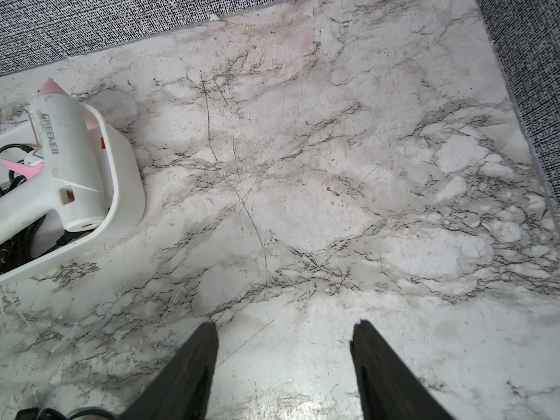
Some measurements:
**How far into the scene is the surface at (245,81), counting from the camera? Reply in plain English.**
The depth is 332 millimeters.

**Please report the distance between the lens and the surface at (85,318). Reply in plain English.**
I'd estimate 312 millimeters.

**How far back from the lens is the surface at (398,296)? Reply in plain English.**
266 millimeters.

